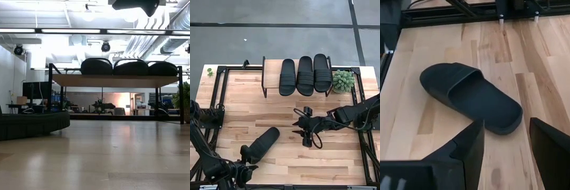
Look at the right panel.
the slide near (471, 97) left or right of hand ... left
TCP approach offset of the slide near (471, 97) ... 0.22 m
